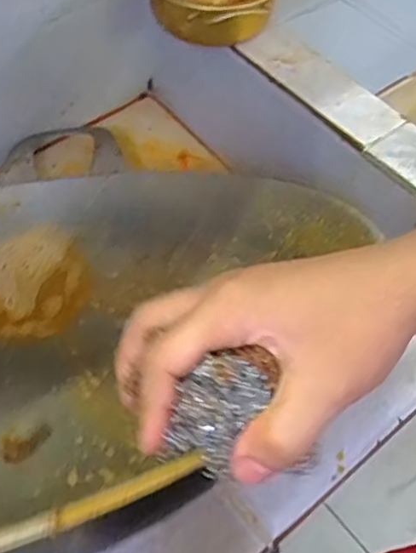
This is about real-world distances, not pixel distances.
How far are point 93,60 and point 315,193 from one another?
0.468 metres

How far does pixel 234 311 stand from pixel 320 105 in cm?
49.4

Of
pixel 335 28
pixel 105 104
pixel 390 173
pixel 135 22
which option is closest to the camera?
pixel 390 173

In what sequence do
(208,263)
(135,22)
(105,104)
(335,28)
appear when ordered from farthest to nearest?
(335,28), (105,104), (135,22), (208,263)

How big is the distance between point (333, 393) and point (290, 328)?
1.20 inches

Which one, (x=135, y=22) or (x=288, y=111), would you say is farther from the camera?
(x=135, y=22)

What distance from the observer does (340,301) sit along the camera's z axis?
248 millimetres

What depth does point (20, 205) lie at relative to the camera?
2.597 ft

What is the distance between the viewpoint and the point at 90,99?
3.100 ft

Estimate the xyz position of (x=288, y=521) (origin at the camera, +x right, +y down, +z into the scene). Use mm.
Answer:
(60, 186, 466)

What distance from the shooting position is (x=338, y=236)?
21.88 inches

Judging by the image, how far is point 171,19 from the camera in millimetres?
694

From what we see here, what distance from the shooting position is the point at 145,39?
0.894 metres

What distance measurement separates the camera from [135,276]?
761mm

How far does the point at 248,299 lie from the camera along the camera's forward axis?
10.03 inches

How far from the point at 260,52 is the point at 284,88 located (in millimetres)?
57

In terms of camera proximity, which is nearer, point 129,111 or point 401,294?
point 401,294

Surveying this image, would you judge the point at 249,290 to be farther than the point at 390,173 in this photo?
No

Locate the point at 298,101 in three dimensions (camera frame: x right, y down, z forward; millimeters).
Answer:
(105, -204, 698)

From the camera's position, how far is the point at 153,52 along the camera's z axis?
91.0cm

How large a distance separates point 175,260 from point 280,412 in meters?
0.528

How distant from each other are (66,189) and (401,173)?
0.427m

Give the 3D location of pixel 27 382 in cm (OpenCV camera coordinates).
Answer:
(-20.5, 12.1, 67.6)
